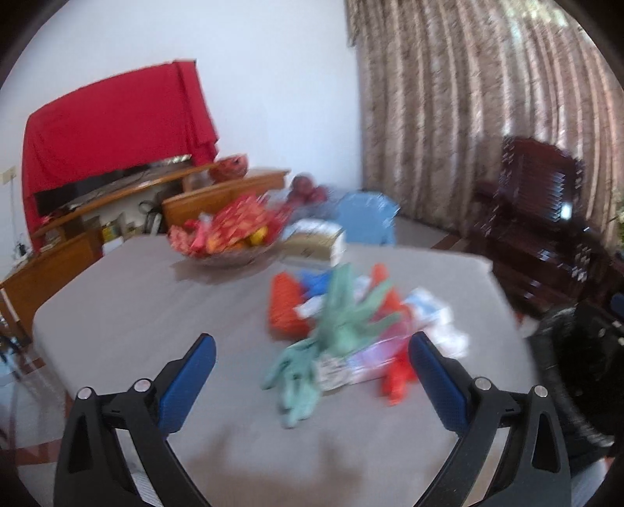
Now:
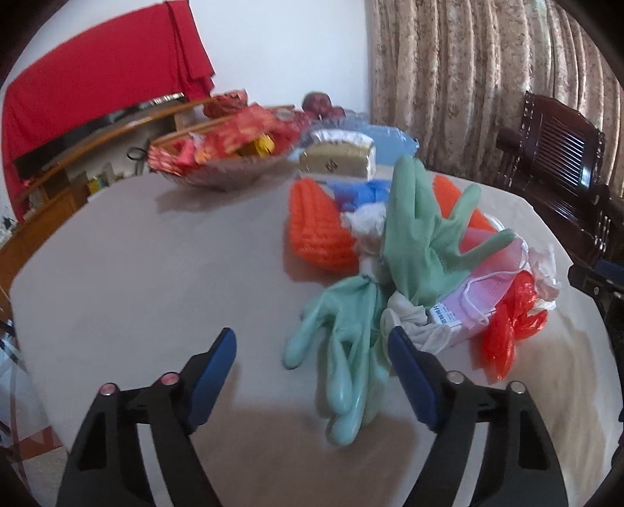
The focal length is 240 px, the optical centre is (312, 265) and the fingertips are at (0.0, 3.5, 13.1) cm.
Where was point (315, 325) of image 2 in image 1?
[280, 365]
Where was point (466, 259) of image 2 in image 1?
[372, 329]
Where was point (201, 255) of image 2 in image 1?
[205, 322]
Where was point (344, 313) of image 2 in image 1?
[296, 360]
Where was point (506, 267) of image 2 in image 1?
[403, 333]
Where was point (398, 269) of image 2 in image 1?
[326, 336]
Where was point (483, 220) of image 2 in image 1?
[396, 298]
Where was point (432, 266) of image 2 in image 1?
[346, 335]
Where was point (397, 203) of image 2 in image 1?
[329, 298]
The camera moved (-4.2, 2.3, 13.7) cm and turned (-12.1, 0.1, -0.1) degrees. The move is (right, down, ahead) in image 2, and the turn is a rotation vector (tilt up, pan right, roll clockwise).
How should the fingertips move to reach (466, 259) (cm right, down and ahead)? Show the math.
In image 1: (372, 329)
Lens distortion: too large to triangulate
Estimated depth ≈ 15.1 cm
Right of the camera ≈ 11.4 cm
Down from the camera ≈ -0.5 cm
Offset = (right, down, depth) − fingertips = (11.4, -0.5, 15.1) − (0.0, 3.5, 13.1) = (11.4, -4.0, 2.0) cm
Would closing now pinch that exact spot? no
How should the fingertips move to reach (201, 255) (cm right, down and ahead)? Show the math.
In image 1: (205, 322)
Lens distortion: too large to triangulate
Estimated depth ≈ 25.4 cm
Right of the camera ≈ -12.7 cm
Down from the camera ≈ -1.2 cm
Offset = (right, down, depth) − fingertips = (-12.7, -1.2, 25.4) − (0.0, 3.5, 13.1) = (-12.7, -4.7, 12.3) cm
Would closing now pinch that exact spot? no
